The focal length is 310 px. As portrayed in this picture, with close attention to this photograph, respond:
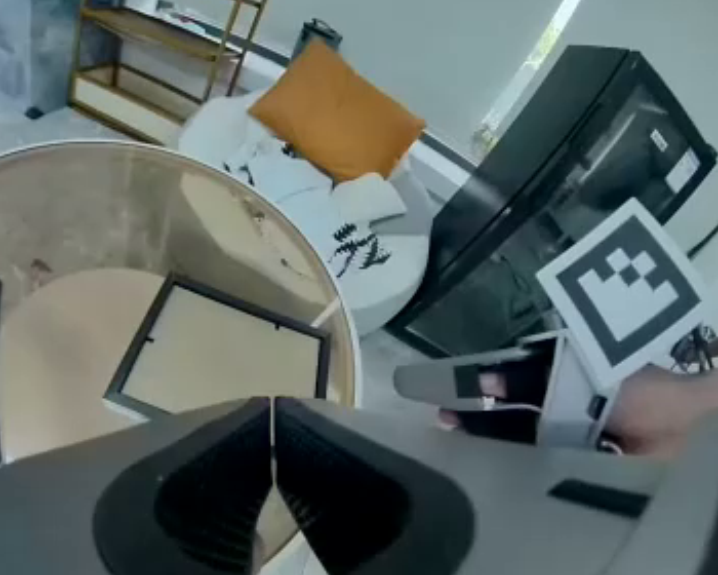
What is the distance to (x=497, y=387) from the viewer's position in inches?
6.99

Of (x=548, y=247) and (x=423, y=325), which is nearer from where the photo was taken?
(x=548, y=247)

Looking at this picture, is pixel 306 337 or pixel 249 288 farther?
pixel 249 288

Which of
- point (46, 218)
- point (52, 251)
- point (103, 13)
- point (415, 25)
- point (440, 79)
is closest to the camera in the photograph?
point (46, 218)

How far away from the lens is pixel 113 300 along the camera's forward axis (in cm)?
46.1

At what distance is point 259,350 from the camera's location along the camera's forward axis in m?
0.306

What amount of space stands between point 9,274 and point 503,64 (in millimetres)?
1774

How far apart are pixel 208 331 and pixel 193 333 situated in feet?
0.049

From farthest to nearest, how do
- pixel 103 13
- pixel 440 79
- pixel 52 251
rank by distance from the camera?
pixel 440 79, pixel 103 13, pixel 52 251

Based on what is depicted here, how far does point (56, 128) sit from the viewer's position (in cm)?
73.3

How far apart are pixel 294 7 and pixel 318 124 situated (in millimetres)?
682

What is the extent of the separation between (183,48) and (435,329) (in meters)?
1.295

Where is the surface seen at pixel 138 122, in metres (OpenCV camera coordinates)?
(-0.835, -0.651, 0.895)

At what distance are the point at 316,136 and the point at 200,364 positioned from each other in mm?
927

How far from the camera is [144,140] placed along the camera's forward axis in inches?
37.34

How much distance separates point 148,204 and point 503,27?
1.516m

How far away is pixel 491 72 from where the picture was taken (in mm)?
1203

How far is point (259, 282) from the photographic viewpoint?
0.508 m

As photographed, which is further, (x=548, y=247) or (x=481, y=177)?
(x=481, y=177)

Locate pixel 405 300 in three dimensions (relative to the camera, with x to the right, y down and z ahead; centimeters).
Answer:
(14.3, 4.1, 99.0)

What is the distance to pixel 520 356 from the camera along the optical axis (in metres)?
0.168

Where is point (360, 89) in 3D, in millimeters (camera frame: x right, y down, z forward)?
(37, -699, 993)

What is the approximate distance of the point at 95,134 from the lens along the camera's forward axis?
2.743 ft
